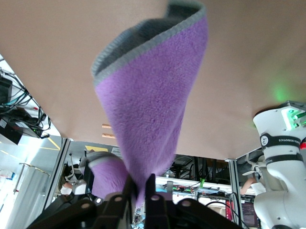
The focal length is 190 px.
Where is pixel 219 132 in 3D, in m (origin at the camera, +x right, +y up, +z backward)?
(0.328, -0.088, -0.925)

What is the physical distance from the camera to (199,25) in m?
0.132

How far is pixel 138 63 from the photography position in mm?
125

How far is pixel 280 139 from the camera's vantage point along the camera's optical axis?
0.642 m

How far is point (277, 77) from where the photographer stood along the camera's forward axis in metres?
0.560

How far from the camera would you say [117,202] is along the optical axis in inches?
4.44

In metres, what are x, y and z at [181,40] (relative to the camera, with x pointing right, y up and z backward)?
(0.019, 0.052, -0.127)

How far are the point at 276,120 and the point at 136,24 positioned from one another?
69.8 centimetres

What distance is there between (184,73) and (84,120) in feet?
2.959

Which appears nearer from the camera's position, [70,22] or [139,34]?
[139,34]

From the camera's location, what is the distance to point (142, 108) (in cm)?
13.1

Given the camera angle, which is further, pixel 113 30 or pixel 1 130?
pixel 1 130

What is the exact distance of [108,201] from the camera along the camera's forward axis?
115 mm

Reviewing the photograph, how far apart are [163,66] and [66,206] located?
2.049ft

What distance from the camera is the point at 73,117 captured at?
0.945 meters

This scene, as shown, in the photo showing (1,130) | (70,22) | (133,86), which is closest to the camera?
(133,86)

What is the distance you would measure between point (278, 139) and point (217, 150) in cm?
51.4
